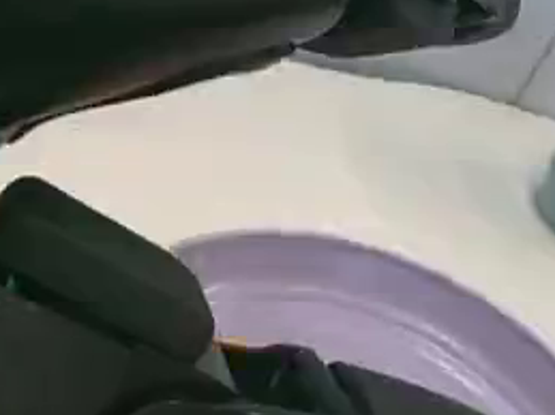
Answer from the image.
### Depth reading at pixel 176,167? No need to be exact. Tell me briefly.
I'd say 398 mm.

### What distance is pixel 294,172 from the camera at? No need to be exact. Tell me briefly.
Looks like 431 mm.

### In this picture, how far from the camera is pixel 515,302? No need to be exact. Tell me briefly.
I'd estimate 410 mm.

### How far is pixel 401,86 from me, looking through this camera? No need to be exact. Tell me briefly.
That's 567 mm.

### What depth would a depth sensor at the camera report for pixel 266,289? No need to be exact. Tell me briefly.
I'd estimate 316 mm.

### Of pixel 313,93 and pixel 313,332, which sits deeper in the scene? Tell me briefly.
Pixel 313,93 lies farther out.

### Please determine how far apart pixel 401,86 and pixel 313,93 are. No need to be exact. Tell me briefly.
They're about 83 mm apart.

